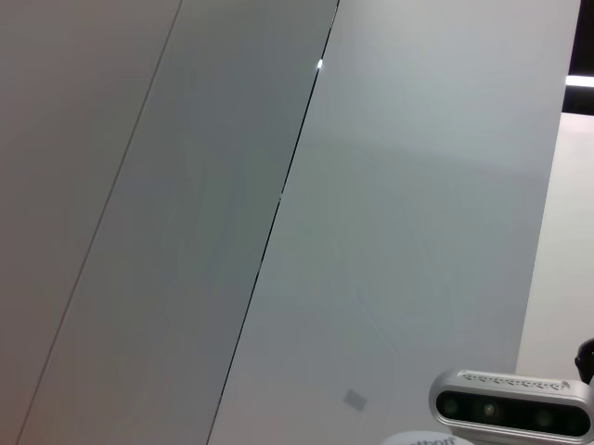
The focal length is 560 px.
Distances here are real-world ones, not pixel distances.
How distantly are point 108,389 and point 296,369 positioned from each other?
1.060ft

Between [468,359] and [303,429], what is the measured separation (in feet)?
0.83

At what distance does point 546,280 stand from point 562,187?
40.7cm

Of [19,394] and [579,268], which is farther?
[579,268]

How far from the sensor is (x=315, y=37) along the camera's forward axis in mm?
913

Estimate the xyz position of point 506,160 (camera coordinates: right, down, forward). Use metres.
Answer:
(0.320, -0.095, 0.845)

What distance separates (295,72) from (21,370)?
57.8 cm

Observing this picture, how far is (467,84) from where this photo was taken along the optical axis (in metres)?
0.89

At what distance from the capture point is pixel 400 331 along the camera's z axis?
82.1 centimetres

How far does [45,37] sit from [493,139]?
0.65 m

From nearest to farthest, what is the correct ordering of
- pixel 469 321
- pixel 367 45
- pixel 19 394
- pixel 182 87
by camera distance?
pixel 19 394, pixel 182 87, pixel 469 321, pixel 367 45

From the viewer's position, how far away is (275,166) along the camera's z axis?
34.01 inches

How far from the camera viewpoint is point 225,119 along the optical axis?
69.6cm

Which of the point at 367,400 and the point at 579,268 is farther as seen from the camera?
the point at 579,268

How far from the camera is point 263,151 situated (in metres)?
0.81

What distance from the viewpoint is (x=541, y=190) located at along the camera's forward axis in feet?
2.70

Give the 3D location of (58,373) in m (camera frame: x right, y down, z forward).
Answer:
(-0.208, 0.133, 0.511)

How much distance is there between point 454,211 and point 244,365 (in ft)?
1.28

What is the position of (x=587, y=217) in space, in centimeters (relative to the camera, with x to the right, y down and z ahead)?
(121.3, -3.0, 233.0)

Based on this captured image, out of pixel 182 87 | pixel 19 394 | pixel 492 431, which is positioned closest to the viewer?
pixel 492 431

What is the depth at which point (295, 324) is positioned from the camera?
0.86 m

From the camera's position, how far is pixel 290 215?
2.958 feet

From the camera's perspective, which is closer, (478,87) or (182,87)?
(182,87)
